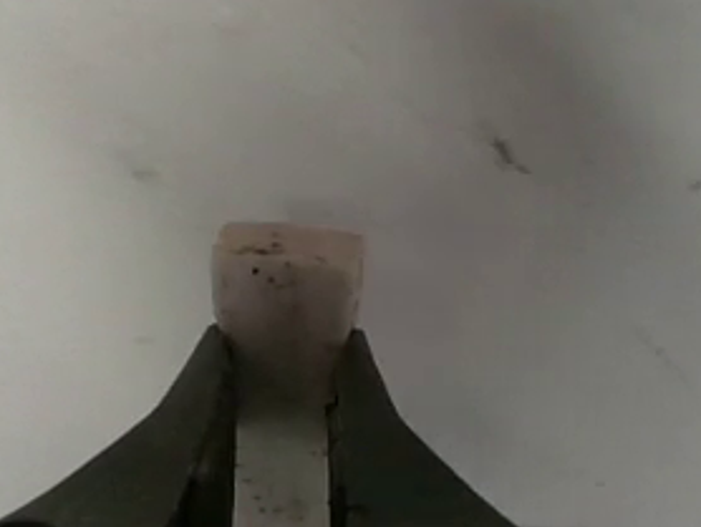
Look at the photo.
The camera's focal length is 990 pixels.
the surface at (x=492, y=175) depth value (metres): 0.160
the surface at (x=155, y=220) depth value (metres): 0.176
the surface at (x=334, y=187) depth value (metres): 0.167
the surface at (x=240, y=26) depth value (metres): 0.155
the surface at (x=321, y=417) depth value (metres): 0.143
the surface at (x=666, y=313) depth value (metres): 0.168
